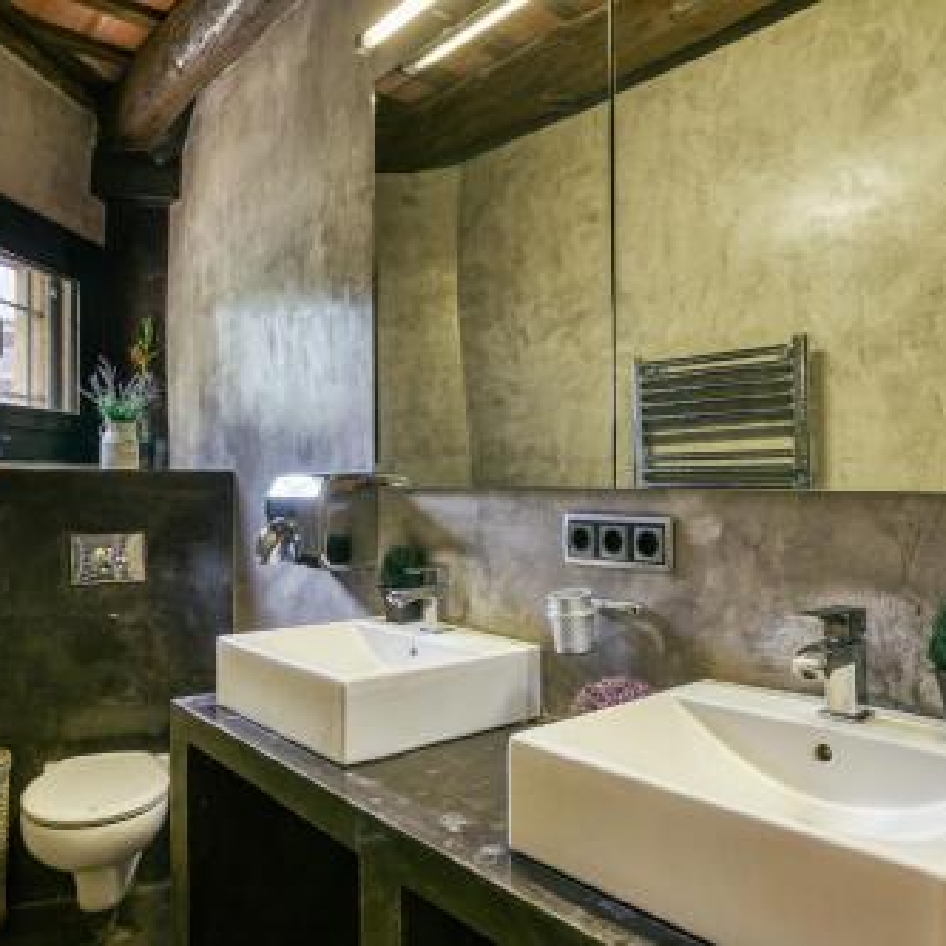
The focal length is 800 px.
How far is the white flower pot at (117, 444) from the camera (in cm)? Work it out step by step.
Edges: (119, 420), (119, 469)
Physical size ~ 17.9 cm
Apparent size = 469 - 420 = 49 px
Depth = focal length * physical size / apparent size = 800 * 17.9 / 49 = 292.2 cm
